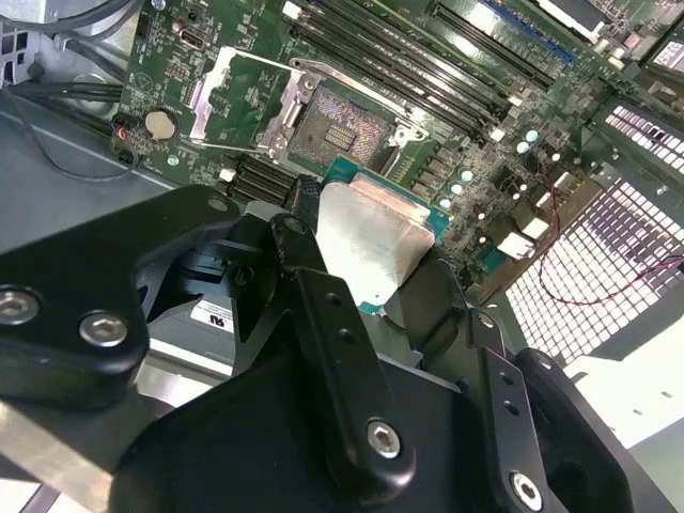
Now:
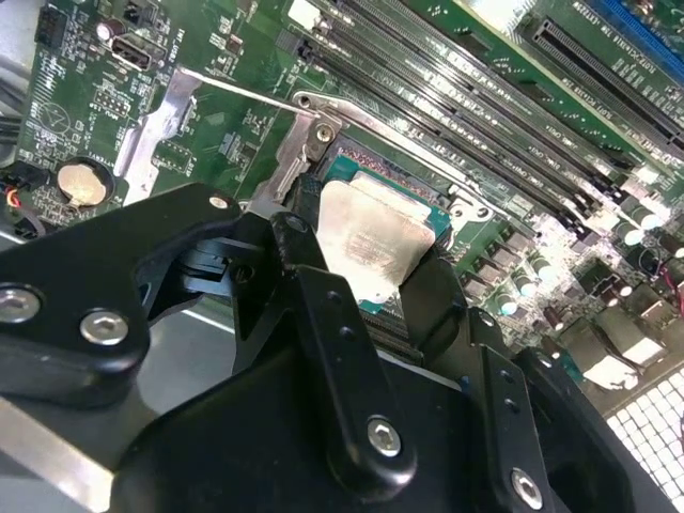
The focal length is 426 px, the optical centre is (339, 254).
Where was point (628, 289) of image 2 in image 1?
[525, 185]
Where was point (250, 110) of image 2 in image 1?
[263, 71]
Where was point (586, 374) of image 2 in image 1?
[500, 247]
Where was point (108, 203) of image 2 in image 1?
[175, 138]
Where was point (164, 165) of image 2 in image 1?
[210, 110]
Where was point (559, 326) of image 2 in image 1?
[481, 215]
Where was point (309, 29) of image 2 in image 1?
[296, 18]
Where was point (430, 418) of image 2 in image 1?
on the gripper
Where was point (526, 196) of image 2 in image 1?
[447, 122]
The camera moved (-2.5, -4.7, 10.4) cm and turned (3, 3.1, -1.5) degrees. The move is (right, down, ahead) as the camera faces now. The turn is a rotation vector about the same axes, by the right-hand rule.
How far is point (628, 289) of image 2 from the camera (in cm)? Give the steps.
In image 1: (525, 185)
Lens distortion: small
With the camera's turn undone = (525, 185) rotated by (-3, -3.1, 1.5) degrees = (498, 213)
Parallax in x = 498 - 628 = -130 px
Pixels from centre = 498 - 339 = 159 px
Depth = (focal length * move right - pixels from centre * move ahead) / parallax = (426 * (-2.5) - 159 * 10.4) / (-130) = (-1065 - 1653.6) / (-130) = -2718.6 / (-130) = 20.9 cm
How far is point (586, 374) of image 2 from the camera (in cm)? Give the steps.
In image 1: (500, 247)
Lens distortion: small
With the camera's turn undone = (500, 247) rotated by (-3, -3.1, 1.5) degrees = (474, 273)
Parallax in x = 474 - 586 = -112 px
Pixels from centre = 474 - 339 = 135 px
Depth = (focal length * move right - pixels from centre * move ahead) / parallax = (426 * (-2.5) - 135 * 10.4) / (-112) = (-1065 - 1404) / (-112) = -2469 / (-112) = 22.0 cm
